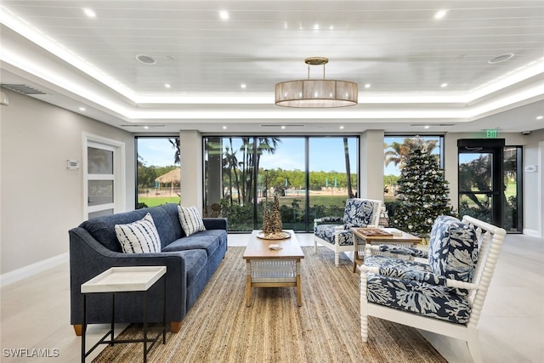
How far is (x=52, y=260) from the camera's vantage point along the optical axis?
4.43 meters

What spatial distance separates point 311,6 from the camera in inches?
99.2

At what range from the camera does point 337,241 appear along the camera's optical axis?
4.49m

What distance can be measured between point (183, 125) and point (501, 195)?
7708 mm

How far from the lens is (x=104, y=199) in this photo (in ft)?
19.9

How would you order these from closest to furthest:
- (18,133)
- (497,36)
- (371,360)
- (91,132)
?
(371,360) → (497,36) → (18,133) → (91,132)

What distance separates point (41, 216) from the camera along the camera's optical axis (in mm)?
4258

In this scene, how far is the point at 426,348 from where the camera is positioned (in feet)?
7.62

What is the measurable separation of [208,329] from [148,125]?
463 cm

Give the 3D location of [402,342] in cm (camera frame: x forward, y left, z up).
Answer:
(241, -110, -135)

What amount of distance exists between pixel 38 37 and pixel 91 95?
1.68 metres

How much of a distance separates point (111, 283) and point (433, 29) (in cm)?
366

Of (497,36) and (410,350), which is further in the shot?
(497,36)

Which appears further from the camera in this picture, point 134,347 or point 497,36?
point 497,36

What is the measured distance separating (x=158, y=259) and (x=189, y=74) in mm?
2853

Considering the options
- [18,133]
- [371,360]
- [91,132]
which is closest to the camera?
[371,360]

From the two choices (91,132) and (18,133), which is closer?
(18,133)

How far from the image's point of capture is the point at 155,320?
2.48m

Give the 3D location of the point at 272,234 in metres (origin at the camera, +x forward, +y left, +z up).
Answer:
(4.06, -0.01, -0.75)

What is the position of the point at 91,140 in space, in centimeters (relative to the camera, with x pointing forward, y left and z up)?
(554, 349, 79)

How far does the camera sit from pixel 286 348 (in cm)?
229

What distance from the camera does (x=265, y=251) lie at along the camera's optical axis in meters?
3.28

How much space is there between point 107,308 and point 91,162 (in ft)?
13.5
